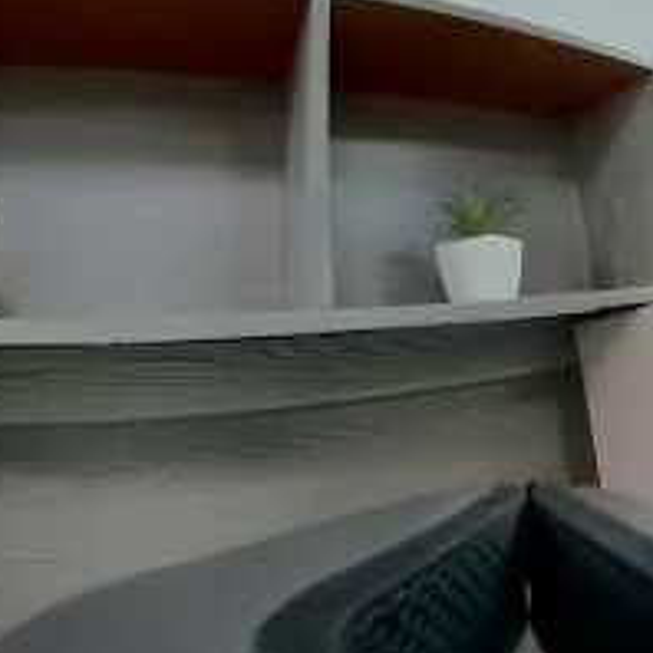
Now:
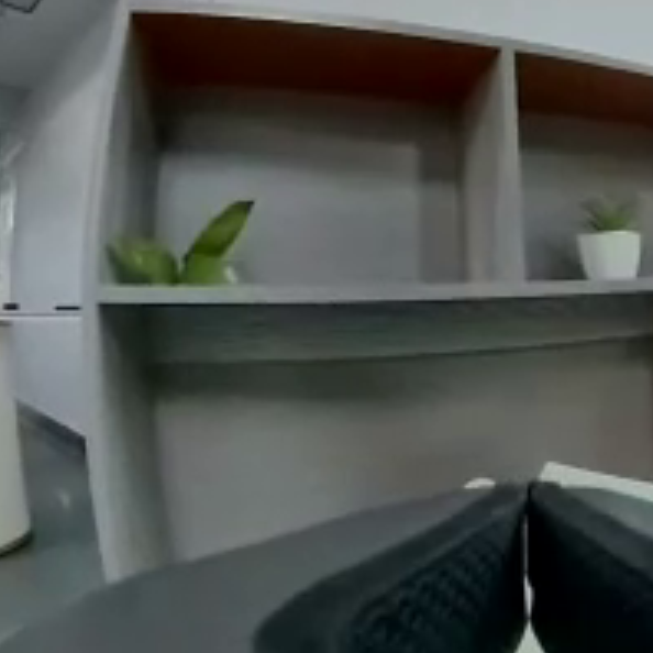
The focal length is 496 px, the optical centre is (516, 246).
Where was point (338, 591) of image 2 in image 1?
on the gripper
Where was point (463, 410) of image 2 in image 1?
[300, 482]
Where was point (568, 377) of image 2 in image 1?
[444, 430]
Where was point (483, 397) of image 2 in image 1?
[327, 464]
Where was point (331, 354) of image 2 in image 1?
[112, 413]
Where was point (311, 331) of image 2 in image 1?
[84, 382]
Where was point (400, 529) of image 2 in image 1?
on the gripper
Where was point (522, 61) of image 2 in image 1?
[355, 12]
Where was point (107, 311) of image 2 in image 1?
out of view
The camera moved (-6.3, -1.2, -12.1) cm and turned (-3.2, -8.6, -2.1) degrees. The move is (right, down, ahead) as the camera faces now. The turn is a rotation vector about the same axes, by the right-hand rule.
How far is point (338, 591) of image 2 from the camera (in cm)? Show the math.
In image 1: it moves with the camera, so can't triangulate
Depth by eye ≈ 6.3 cm
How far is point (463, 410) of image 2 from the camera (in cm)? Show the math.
In image 1: (300, 482)
Lens distortion: too large to triangulate
Depth by eye ≈ 49.6 cm
